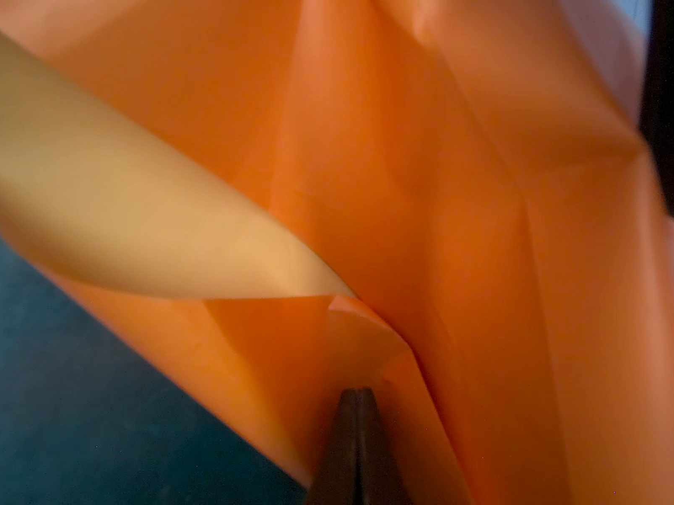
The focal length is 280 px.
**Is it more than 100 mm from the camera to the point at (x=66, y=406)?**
No.

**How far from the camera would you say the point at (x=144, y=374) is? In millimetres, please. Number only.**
75

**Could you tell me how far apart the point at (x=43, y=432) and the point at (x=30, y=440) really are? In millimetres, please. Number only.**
2

